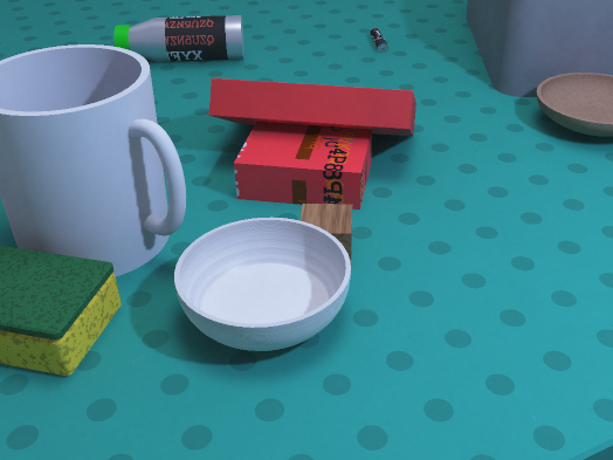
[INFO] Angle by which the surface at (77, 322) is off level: 89 degrees
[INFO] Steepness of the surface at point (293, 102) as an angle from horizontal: 59 degrees
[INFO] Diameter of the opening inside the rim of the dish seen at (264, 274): 9.0 cm
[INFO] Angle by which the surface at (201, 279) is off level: 57 degrees
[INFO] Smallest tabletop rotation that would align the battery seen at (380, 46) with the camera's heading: 6 degrees
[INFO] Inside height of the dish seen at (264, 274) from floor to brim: 2.5 cm
